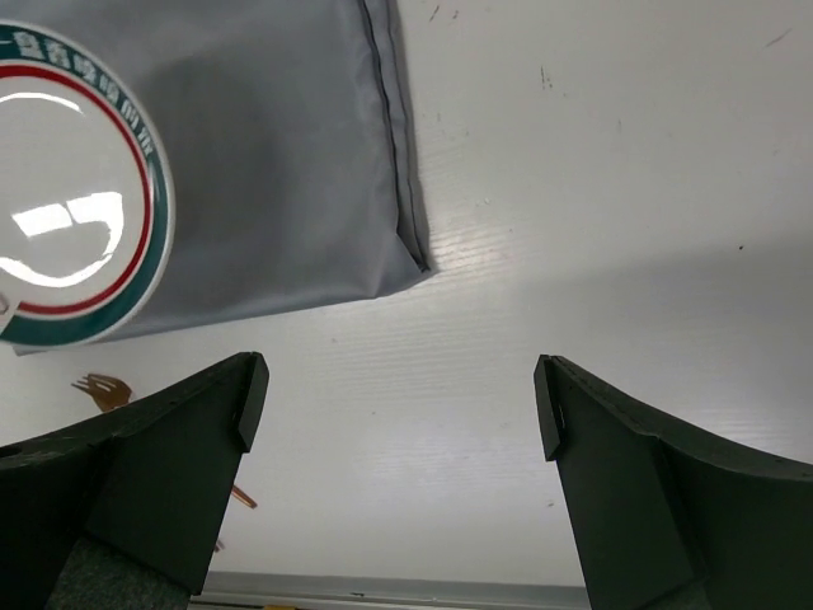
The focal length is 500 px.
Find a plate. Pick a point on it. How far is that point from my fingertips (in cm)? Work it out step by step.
Where the fingertips would meet: at (398, 365), depth ≈ 14.9 cm
Plate: at (85, 184), depth ≈ 31.9 cm
Forward = object depth - fingertip depth = 31.9 - 14.9 = 17.0 cm
Right of the fingertips ≈ -20.9 cm
Down from the fingertips ≈ -9.4 cm
Total distance = √(forward² + right² + down²) = √(17.0² + (-20.9)² + (-9.4)²) = 28.5 cm
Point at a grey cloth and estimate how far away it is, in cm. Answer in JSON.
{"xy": [275, 98], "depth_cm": 37.0}
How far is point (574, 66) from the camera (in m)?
0.301
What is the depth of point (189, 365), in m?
0.435
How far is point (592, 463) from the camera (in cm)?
10.8
